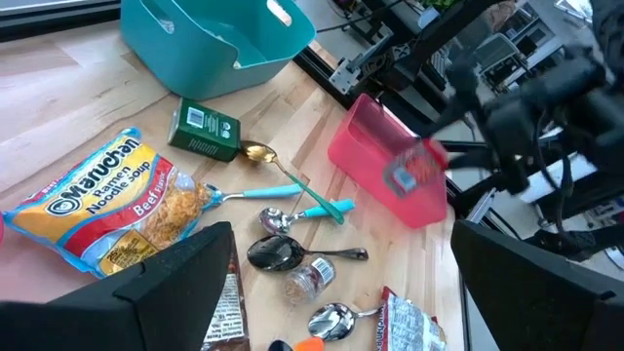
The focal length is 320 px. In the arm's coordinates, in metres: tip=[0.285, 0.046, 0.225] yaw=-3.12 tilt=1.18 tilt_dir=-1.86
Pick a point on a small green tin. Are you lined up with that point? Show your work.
Small green tin: pixel (205, 132)
Spot straight below the gripper: below the image
Offset right in the image ≈ -0.027 m
Offset up in the image ≈ 0.240 m
Image right, in the arm's axes = (cos(yaw), sin(yaw)) = (cos(-3.12), sin(-3.12)) = (-1.000, -0.022)
Image up, in the arm's axes = (-sin(yaw), cos(yaw)) = (0.022, -1.000)
Move = offset right × image right + offset up × image up = -0.027 × (-1.000, -0.022) + 0.240 × (0.022, -1.000) = (0.032, -0.239) m
Goal = tip + move = (0.285, 0.046) + (0.032, -0.239) = (0.317, -0.193) m
Distance to move = √(0.032² + (-0.239)²) = 0.241 m
Lined up (within 0.02 m)? 0.241 ≥ 0.02, so no
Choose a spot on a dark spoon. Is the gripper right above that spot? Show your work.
Dark spoon: pixel (276, 253)
Spot straight below the gripper: below the image
Offset right in the image ≈ 0.097 m
Offset up in the image ≈ 0.123 m
Image right, in the arm's axes = (cos(yaw), sin(yaw)) = (cos(-3.12), sin(-3.12)) = (-1.000, -0.022)
Image up, in the arm's axes = (-sin(yaw), cos(yaw)) = (0.022, -1.000)
Move = offset right × image right + offset up × image up = 0.097 × (-1.000, -0.022) + 0.123 × (0.022, -1.000) = (-0.094, -0.125) m
Goal = tip + move = (0.285, 0.046) + (-0.094, -0.125) = (0.191, -0.079) m
Distance to move = √((-0.094)² + (-0.125)²) = 0.156 m
Lined up (within 0.02 m)? 0.156 ≥ 0.02, so no
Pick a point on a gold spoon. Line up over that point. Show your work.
Gold spoon: pixel (258, 152)
Spot straight below the gripper: below the image
Offset right in the image ≈ 0.052 m
Offset up in the image ≈ 0.262 m
Image right, in the arm's axes = (cos(yaw), sin(yaw)) = (cos(-3.12), sin(-3.12)) = (-1.000, -0.022)
Image up, in the arm's axes = (-sin(yaw), cos(yaw)) = (0.022, -1.000)
Move = offset right × image right + offset up × image up = 0.052 × (-1.000, -0.022) + 0.262 × (0.022, -1.000) = (-0.046, -0.263) m
Goal = tip + move = (0.285, 0.046) + (-0.046, -0.263) = (0.239, -0.217) m
Distance to move = √((-0.046)² + (-0.263)²) = 0.267 m
Lined up before moving (within 0.02 m)? 0.267 ≥ 0.02, so no
